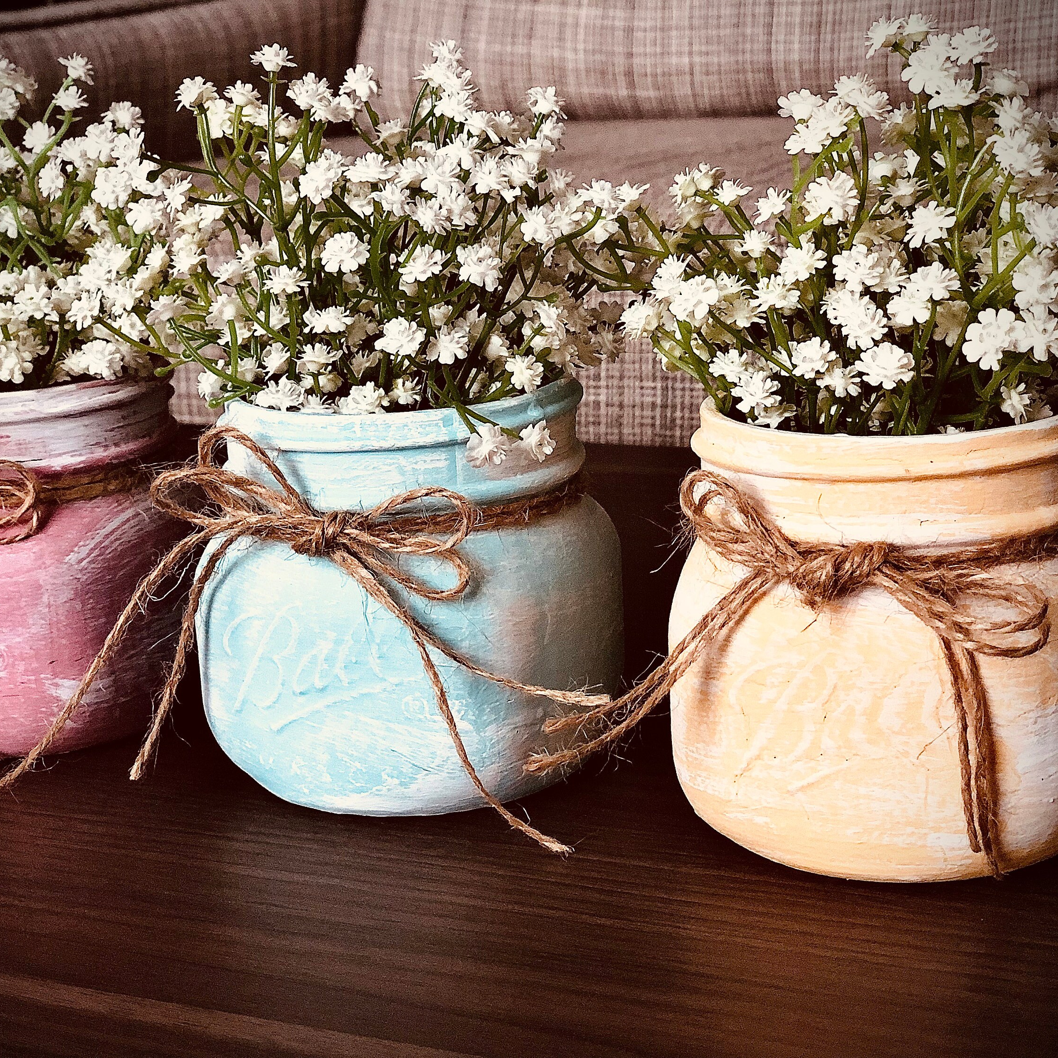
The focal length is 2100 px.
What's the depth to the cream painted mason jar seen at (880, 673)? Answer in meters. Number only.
0.458
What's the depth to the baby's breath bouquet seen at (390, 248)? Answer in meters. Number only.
0.500
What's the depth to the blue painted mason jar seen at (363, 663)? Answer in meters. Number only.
0.498
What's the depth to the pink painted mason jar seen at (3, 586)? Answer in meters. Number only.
0.538
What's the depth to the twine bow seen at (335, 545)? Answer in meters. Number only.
0.491
